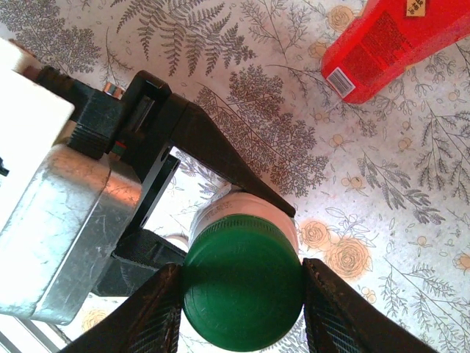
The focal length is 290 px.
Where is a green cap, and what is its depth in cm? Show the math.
Position in the image: (242, 268)
Opposite edges: (183, 283), (302, 283)
Span in the image = 302 - 183 = 119 px
True span ≈ 3.7 cm
Distance = focal length * true span / span in the image = 290 * 3.7 / 119 = 9.0 cm
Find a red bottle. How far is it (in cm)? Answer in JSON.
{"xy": [397, 33], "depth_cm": 16.9}
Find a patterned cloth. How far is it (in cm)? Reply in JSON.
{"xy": [372, 173], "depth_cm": 28.8}
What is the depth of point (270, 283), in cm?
8.8
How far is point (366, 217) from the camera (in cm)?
28.8
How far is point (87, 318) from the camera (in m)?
0.29
